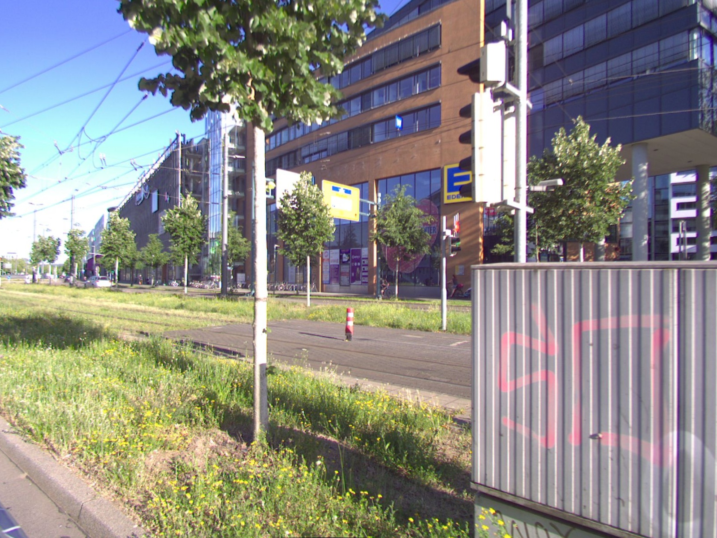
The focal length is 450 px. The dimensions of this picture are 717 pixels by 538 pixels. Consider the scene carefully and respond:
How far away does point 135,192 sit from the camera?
21457 mm

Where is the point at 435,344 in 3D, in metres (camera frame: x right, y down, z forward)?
(1.89, 1.81, 11.19)

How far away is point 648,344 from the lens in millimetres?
10743

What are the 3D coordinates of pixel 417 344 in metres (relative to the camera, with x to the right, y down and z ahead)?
(1.44, 1.80, 11.05)

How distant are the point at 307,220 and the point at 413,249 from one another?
40.8ft

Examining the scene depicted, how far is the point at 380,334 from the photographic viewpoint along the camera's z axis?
42.5ft

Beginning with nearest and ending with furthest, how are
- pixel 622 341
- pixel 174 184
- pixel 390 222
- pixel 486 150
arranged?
pixel 486 150 < pixel 622 341 < pixel 390 222 < pixel 174 184

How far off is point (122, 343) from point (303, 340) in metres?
4.22

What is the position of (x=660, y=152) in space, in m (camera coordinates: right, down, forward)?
(20.48, -7.67, 31.77)

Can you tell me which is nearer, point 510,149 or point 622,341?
point 510,149

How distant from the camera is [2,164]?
10.5 meters

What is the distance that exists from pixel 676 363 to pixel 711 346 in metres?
3.09

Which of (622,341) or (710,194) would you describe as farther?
(710,194)

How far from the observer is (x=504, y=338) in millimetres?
12402

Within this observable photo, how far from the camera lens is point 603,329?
1294 centimetres

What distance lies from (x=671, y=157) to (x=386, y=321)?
2863 cm

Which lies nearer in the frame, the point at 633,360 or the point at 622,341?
the point at 633,360

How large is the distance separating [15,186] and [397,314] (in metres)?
12.4

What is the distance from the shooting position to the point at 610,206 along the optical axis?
46.7ft

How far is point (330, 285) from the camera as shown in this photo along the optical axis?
45.8 m

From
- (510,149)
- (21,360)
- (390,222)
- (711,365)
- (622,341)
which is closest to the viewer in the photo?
(510,149)

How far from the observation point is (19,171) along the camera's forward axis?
1127 centimetres

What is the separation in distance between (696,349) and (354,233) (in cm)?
3400
